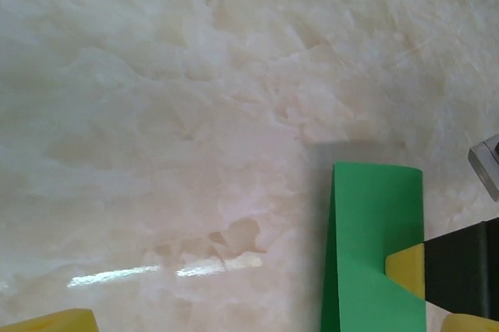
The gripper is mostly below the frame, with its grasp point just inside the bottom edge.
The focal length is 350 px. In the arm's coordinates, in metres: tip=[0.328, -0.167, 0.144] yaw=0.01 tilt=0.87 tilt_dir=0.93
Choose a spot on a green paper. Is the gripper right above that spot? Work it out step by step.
Green paper: at (373, 320)
Where the gripper would land: (135, 298)
Offset right in the image ≈ 0.146 m
Offset up in the image ≈ -0.016 m
Image right, in the arm's axes = (cos(yaw), sin(yaw)) = (cos(0.01), sin(0.01)) = (1.000, 0.010)
Image up, in the arm's axes = (-sin(yaw), cos(yaw)) = (-0.010, 1.000)
Move = offset right × image right + offset up × image up = 0.146 × (1.000, 0.010) + (-0.016) × (-0.010, 1.000) = (0.146, -0.015) m
Target = tip + move = (0.328, -0.167) + (0.146, -0.015) = (0.474, -0.182) m
Distance to move = √(0.146² + (-0.015)²) = 0.147 m
Lined up (within 0.02 m)? 0.147 ≥ 0.02, so no
